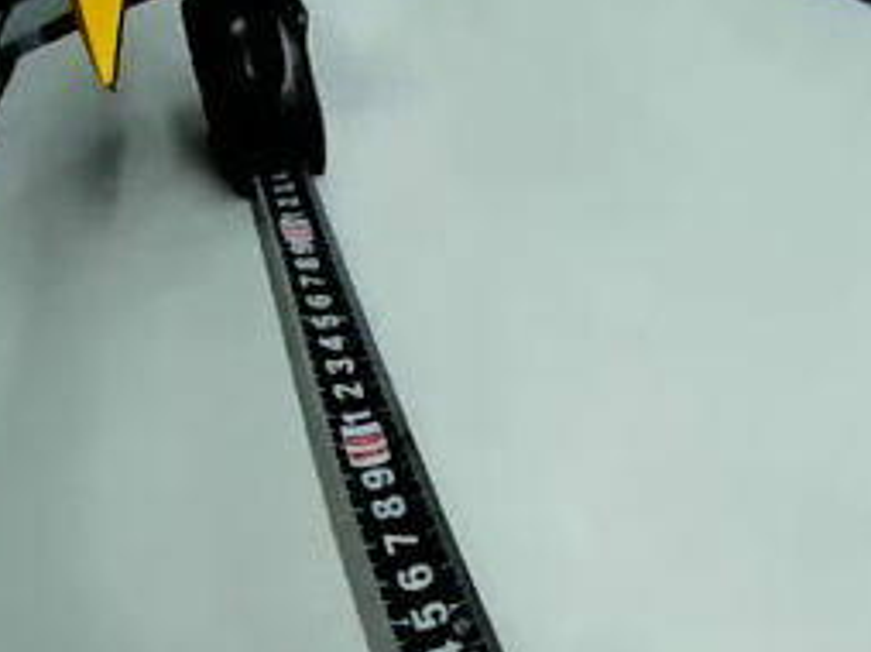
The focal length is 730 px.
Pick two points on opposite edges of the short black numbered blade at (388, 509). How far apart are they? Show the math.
Physical size ≈ 2.5 cm
Edge pixels: (337, 531), (432, 491)
Size in the image = √((432 - 337)² + (531 - 491)²) = 103 px
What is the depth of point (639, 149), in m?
0.262
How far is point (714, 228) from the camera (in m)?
0.233
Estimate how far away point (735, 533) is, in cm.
16.7
